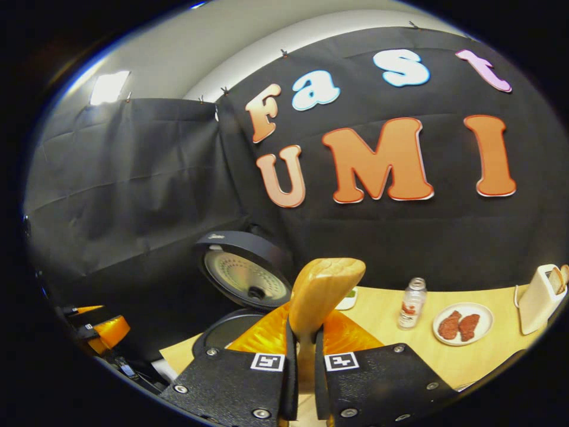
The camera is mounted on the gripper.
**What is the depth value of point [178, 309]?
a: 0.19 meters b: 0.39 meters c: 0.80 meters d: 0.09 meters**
c: 0.80 meters

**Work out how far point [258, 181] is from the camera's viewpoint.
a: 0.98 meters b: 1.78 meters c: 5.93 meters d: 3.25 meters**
a: 0.98 meters

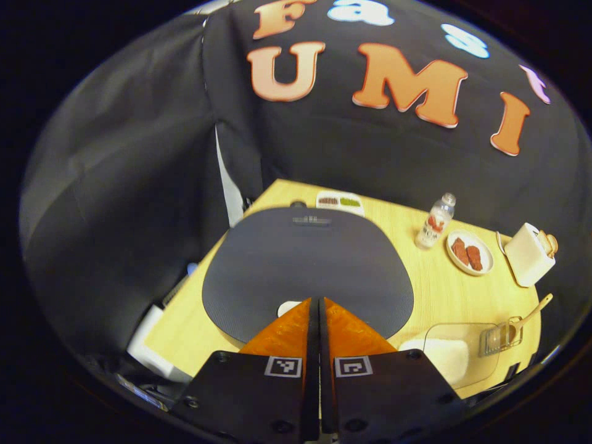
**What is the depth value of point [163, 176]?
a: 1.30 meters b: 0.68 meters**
b: 0.68 meters

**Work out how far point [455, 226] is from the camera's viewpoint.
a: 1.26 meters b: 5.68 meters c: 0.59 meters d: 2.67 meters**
c: 0.59 meters

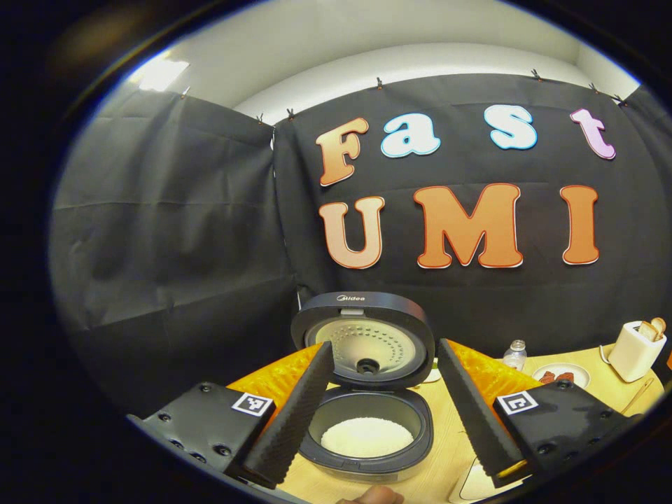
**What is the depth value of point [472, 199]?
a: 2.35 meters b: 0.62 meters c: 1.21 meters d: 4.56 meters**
b: 0.62 meters

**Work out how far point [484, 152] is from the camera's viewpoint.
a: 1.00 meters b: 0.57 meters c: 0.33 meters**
b: 0.57 meters

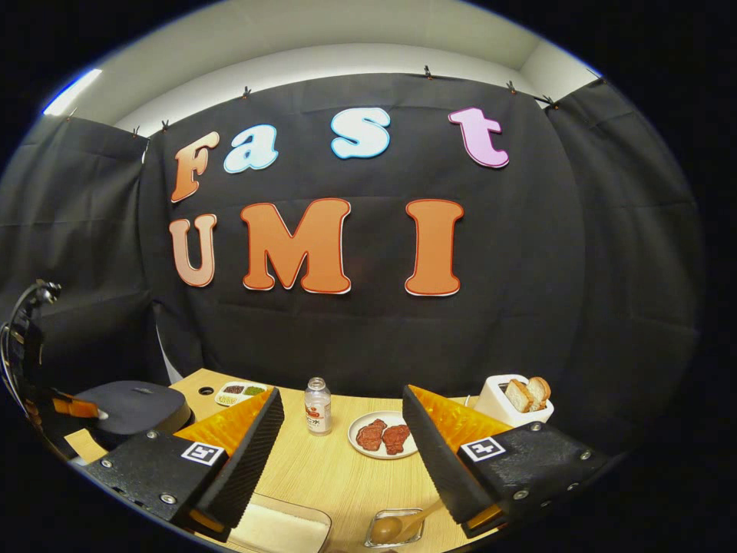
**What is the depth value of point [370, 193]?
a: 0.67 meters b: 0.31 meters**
a: 0.67 meters

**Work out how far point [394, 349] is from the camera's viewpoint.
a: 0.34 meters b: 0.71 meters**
b: 0.71 meters

